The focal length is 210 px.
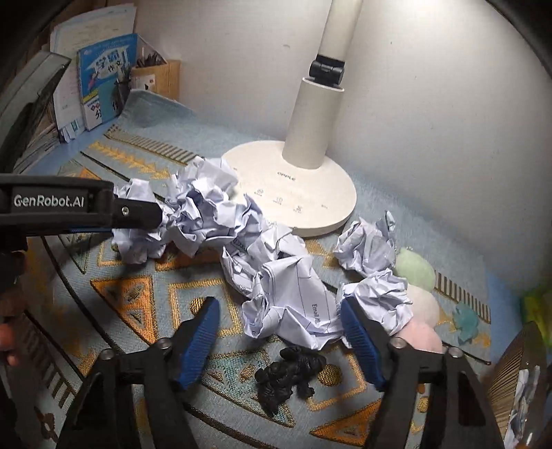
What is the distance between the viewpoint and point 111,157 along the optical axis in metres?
0.217

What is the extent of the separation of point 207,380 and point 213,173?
142 mm

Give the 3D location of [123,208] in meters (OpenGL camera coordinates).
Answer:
(-0.082, 0.019, -0.089)

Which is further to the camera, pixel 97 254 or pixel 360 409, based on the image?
pixel 97 254

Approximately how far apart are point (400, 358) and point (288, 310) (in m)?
0.069

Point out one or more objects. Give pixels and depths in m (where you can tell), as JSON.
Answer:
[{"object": "black toy", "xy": [286, 376], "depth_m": 0.103}, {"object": "bowl", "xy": [514, 373]}]

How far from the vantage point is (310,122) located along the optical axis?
7.29 inches

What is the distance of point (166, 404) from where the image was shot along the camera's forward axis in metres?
0.043

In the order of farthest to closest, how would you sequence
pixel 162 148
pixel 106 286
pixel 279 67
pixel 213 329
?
pixel 162 148
pixel 279 67
pixel 106 286
pixel 213 329

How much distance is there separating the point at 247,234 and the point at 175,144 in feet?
0.719

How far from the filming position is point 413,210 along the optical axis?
0.252 metres

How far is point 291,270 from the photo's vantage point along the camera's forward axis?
4.56 inches

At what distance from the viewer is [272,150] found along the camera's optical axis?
9.45 inches

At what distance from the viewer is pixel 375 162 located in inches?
9.73

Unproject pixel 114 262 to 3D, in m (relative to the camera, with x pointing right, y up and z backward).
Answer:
(-0.136, -0.015, -0.136)

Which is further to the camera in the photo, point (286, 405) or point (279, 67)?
point (279, 67)

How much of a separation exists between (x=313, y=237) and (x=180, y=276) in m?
0.117

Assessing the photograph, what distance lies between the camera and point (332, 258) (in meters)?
0.180
